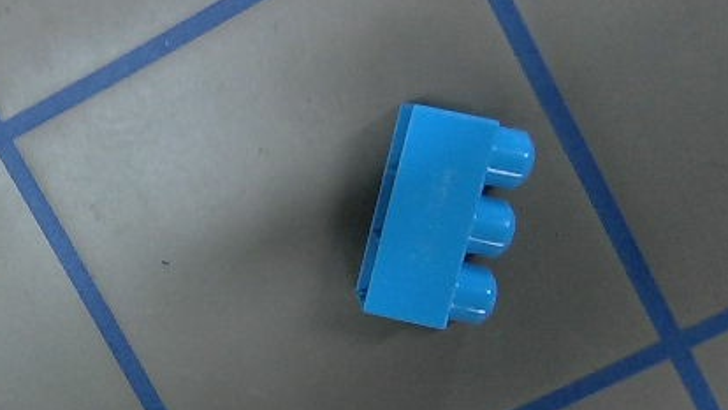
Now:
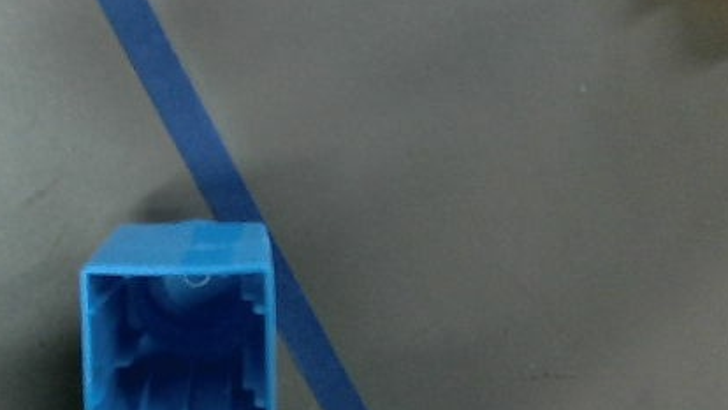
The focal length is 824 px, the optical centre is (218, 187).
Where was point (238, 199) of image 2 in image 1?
[517, 22]
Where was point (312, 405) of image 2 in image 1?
[553, 137]
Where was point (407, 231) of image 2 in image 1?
[611, 41]
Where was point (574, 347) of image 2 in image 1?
[713, 113]
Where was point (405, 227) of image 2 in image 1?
[610, 39]
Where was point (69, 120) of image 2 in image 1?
out of view
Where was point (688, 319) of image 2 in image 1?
out of view
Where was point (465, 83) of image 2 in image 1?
out of view
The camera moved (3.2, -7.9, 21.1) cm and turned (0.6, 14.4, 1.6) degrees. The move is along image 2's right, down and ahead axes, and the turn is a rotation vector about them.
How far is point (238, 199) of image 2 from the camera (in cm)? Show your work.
In image 1: (517, 22)
Lens distortion: small
With the camera's turn undone = (517, 22) rotated by (-0.6, -14.4, -1.6) degrees = (293, 35)
Parallax in y = 35 - 199 = -164 px
Pixels from centre = 35 - 187 = -152 px
Depth = (focal length * move down - pixels from centre * move ahead) / parallax = (824 * (-7.9) - (-152) * 21.1) / (-164) = (-6509.6 - (-3207.2)) / (-164) = -3302.4 / (-164) = 20.1 cm
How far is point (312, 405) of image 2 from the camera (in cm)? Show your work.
In image 1: (553, 137)
Lens distortion: small
With the camera's turn undone = (553, 137) rotated by (-0.6, -14.4, -1.6) degrees = (328, 143)
Parallax in y = 143 - 405 = -262 px
Pixels from centre = 143 - 187 = -44 px
Depth = (focal length * move down - pixels from centre * move ahead) / parallax = (824 * (-7.9) - (-44) * 21.1) / (-262) = (-6509.6 - (-928.4)) / (-262) = -5581.2 / (-262) = 21.3 cm
